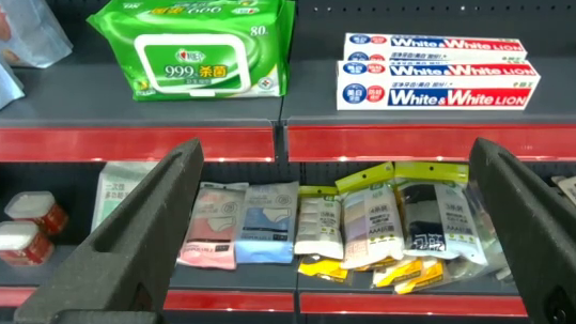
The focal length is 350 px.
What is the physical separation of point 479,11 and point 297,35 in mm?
306

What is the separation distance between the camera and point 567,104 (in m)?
0.385

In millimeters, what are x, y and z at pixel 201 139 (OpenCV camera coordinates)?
(-95, -24, 391)

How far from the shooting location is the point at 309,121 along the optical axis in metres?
0.376

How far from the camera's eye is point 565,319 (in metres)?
0.075

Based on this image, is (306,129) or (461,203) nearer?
(306,129)

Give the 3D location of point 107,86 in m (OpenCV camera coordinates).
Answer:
(-0.232, -0.098, 0.466)

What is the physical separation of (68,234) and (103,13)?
643 mm

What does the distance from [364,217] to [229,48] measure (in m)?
0.482

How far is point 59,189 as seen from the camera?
2.931ft

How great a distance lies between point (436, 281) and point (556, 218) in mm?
619

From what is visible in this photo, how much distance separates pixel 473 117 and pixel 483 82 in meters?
0.037

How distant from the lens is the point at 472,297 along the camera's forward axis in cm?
66.4

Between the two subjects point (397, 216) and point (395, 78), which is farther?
point (397, 216)

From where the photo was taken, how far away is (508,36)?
515mm

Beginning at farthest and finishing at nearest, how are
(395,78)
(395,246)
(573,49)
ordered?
(395,246), (573,49), (395,78)

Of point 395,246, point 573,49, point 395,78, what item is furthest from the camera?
point 395,246

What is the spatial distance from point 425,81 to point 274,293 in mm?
510

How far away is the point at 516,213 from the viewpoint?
0.314 feet

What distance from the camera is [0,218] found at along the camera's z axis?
0.868m

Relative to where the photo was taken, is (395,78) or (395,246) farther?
(395,246)

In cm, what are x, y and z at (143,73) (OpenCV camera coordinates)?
(-16.0, -9.8, 40.0)

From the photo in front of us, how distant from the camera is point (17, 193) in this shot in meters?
0.909
